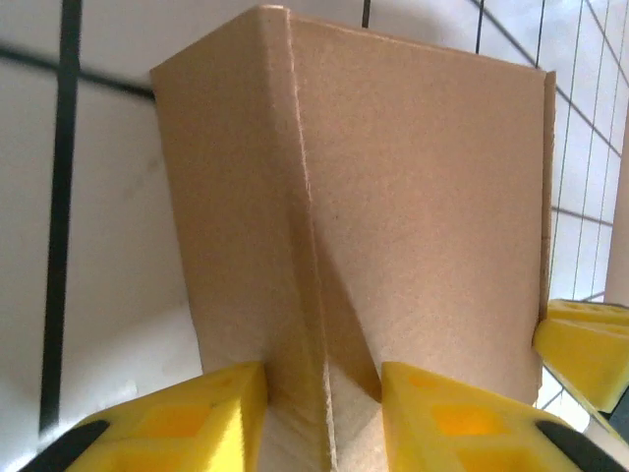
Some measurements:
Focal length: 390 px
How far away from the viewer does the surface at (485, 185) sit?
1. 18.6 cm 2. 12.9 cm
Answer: 2
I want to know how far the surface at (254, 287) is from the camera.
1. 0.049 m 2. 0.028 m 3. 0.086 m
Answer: 3
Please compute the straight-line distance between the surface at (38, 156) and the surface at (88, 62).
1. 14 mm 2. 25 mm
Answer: 2
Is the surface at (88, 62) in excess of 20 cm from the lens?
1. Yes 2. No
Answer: 2
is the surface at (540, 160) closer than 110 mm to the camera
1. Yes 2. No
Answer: 2
